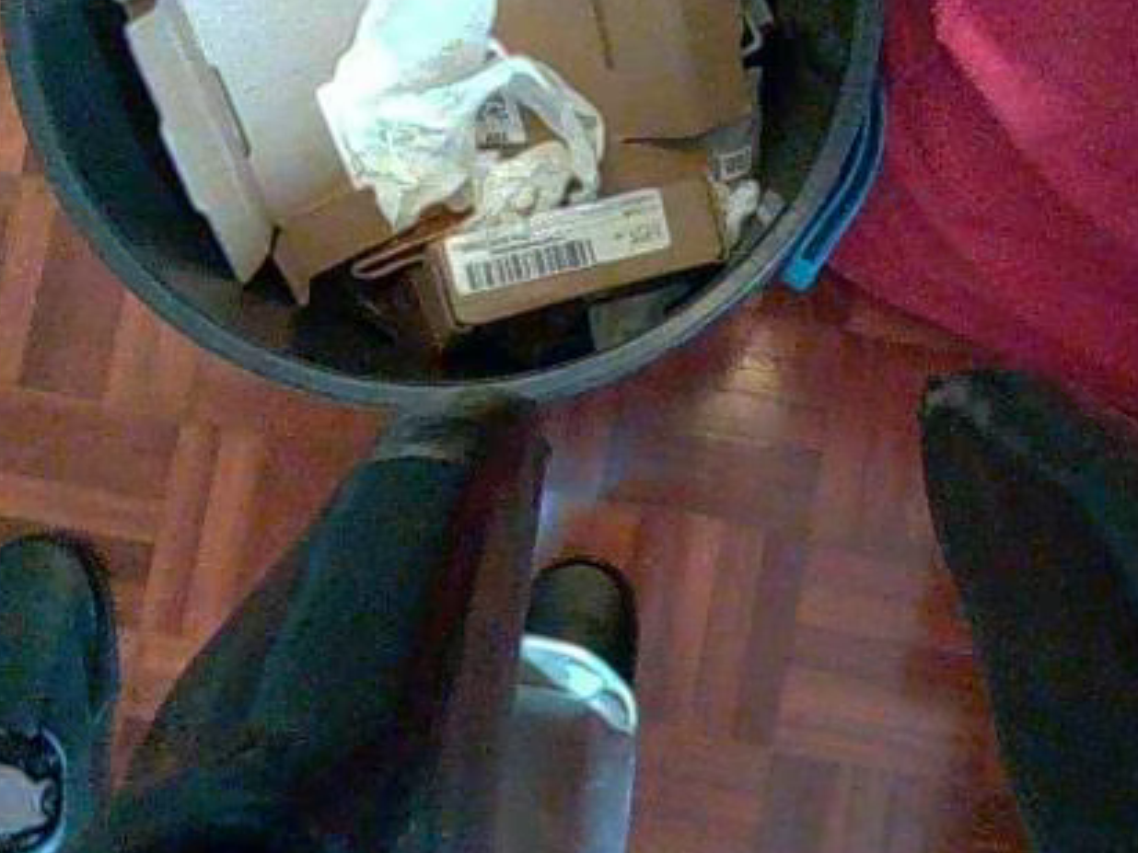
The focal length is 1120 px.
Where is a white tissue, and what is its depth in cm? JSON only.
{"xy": [421, 67], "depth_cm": 49.7}
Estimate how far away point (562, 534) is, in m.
0.65
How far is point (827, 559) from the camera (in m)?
0.65
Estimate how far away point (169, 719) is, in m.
0.06
